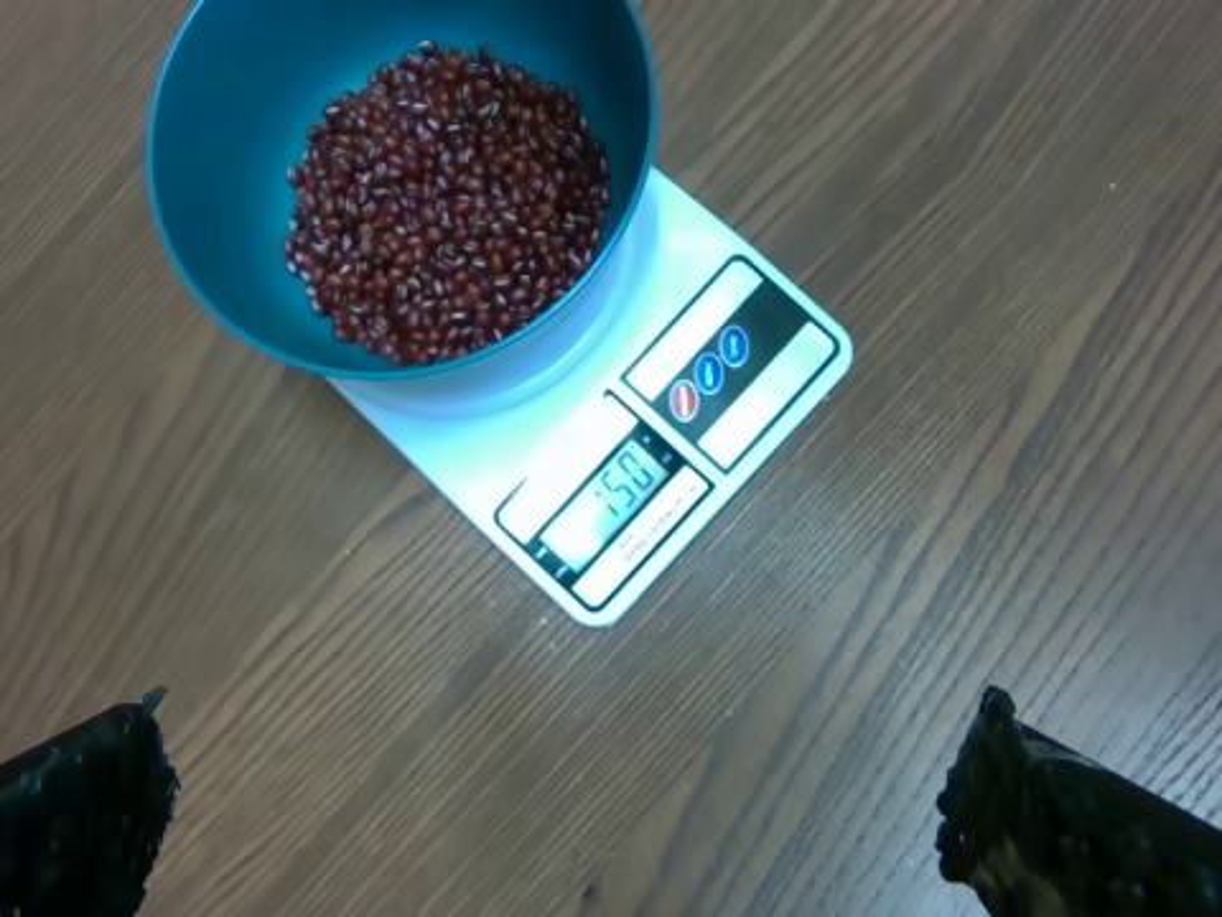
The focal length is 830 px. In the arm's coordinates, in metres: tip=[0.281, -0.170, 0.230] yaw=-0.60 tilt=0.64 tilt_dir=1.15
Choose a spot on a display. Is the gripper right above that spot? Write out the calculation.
Display: pixel (630, 480)
Spot straight below the gripper: (650, 647)
Offset right in the image ≈ -0.006 m
Offset up in the image ≈ 0.064 m
Image right, in the arm's axes = (cos(yaw), sin(yaw)) = (cos(-0.60), sin(-0.60)) = (0.825, -0.565)
Image up, in the arm's axes = (-sin(yaw), cos(yaw)) = (0.565, 0.825)
Move = offset right · image right + offset up · image up = -0.006 · (0.825, -0.565) + 0.064 · (0.565, 0.825) = (0.031, 0.056) m
Target = tip + move = (0.281, -0.170) + (0.031, 0.056) = (0.312, -0.114) m
Distance to move = √(0.031² + 0.056²) = 0.064 m
Lined up (within 0.02 m)? 0.064 ≥ 0.02, so no
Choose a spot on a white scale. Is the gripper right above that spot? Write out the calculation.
White scale: pixel (596, 436)
Spot straight below the gripper: (650, 647)
Offset right in the image ≈ -0.019 m
Offset up in the image ≈ 0.080 m
Image right, in the arm's axes = (cos(yaw), sin(yaw)) = (cos(-0.60), sin(-0.60)) = (0.825, -0.565)
Image up, in the arm's axes = (-sin(yaw), cos(yaw)) = (0.565, 0.825)
Move = offset right · image right + offset up · image up = -0.019 · (0.825, -0.565) + 0.080 · (0.565, 0.825) = (0.030, 0.077) m
Target = tip + move = (0.281, -0.170) + (0.030, 0.077) = (0.311, -0.093) m
Distance to move = √(0.030² + 0.077²) = 0.083 m
Lined up (within 0.02 m)? 0.083 ≥ 0.02, so no
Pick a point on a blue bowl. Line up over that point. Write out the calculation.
Blue bowl: pixel (268, 54)
Spot straight below the gripper: (650, 647)
Offset right in the image ≈ -0.134 m
Offset up in the image ≈ 0.214 m
Image right, in the arm's axes = (cos(yaw), sin(yaw)) = (cos(-0.60), sin(-0.60)) = (0.825, -0.565)
Image up, in the arm's axes = (-sin(yaw), cos(yaw)) = (0.565, 0.825)
Move = offset right · image right + offset up · image up = -0.134 · (0.825, -0.565) + 0.214 · (0.565, 0.825) = (0.010, 0.252) m
Target = tip + move = (0.281, -0.170) + (0.010, 0.252) = (0.291, 0.082) m
Distance to move = √(0.010² + 0.252²) = 0.252 m
Already lined up (within 0.02 m)? 0.252 ≥ 0.02, so no
